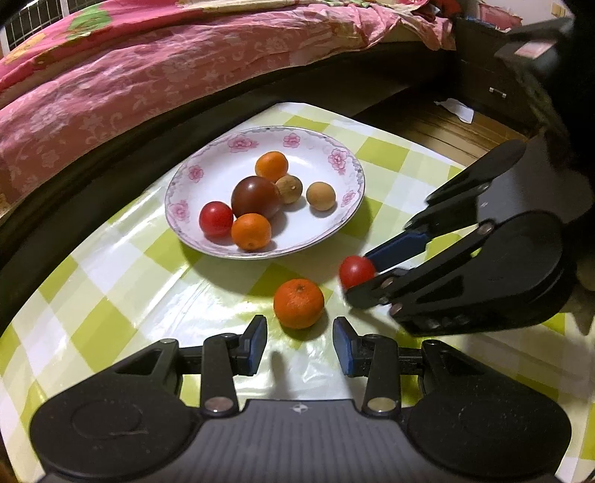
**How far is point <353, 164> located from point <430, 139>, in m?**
About 0.773 m.

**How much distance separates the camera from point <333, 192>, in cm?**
I'd estimate 22.9 cm.

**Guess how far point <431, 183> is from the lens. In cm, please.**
I'd estimate 26.8 cm.

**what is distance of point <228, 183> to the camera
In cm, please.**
Roughly 26.7 cm.

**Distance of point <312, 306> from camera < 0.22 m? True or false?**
true

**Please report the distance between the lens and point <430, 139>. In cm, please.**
About 81.6 cm.

